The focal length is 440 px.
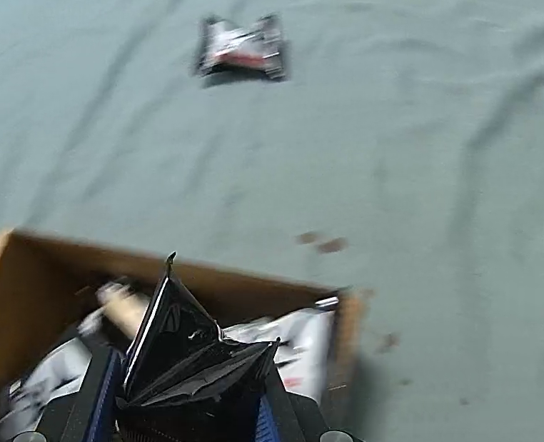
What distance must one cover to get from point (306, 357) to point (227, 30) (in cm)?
25.7

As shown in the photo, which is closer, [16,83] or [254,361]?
[254,361]

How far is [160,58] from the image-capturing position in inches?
13.75

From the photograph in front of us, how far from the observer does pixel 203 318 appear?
123mm

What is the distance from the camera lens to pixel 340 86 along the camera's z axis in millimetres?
306

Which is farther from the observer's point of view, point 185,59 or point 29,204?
point 185,59

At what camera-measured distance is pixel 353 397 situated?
20.6 cm

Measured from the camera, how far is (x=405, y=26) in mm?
334

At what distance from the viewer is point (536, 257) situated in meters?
0.225

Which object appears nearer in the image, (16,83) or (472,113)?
(472,113)

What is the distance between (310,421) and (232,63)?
28.0 cm

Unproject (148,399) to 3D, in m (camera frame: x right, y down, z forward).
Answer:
(-0.030, 0.045, 0.100)

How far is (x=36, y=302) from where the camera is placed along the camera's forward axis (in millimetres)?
217

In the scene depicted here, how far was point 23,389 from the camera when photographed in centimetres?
18.9

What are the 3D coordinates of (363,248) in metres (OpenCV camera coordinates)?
(0.052, 0.015, 0.245)

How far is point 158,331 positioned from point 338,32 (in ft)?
0.992

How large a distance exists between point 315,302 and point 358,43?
243 millimetres
